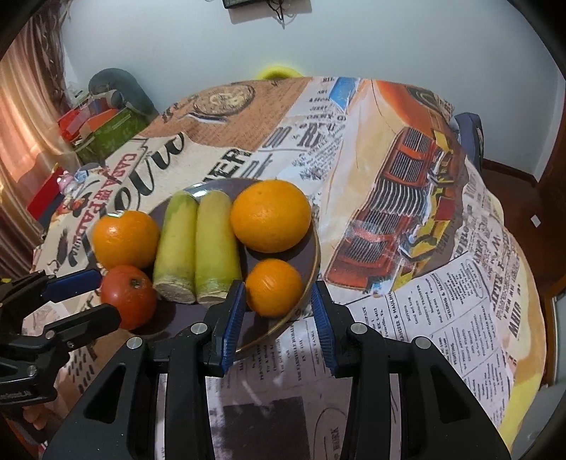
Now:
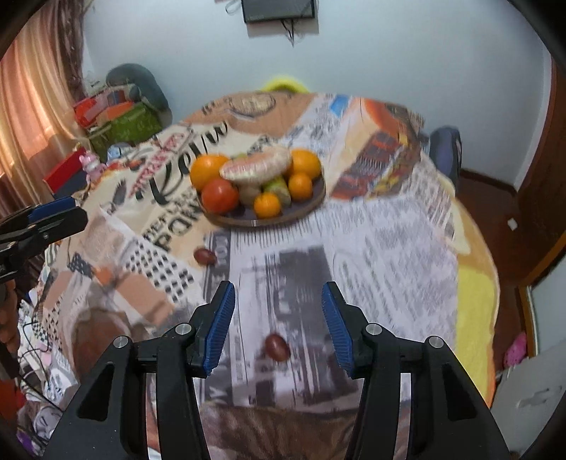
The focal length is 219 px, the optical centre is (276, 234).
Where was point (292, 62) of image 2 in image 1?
[284, 46]
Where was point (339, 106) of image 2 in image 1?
[342, 92]
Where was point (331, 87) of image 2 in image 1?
[331, 71]
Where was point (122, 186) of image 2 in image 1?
[64, 238]
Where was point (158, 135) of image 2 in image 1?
[107, 160]
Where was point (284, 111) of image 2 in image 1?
[265, 105]
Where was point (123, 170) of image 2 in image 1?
[66, 214]
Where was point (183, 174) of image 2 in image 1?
hidden
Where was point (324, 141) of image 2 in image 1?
[322, 149]
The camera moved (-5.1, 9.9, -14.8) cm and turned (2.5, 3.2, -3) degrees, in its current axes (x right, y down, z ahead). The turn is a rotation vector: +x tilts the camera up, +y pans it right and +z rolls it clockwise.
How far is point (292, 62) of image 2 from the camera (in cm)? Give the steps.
In image 1: (284, 46)
Lens distortion: too large to triangulate
Estimated depth ≈ 100.2 cm
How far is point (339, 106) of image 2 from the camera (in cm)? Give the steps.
In image 1: (342, 92)
Lens distortion: too large to triangulate
Estimated depth ≈ 49.7 cm
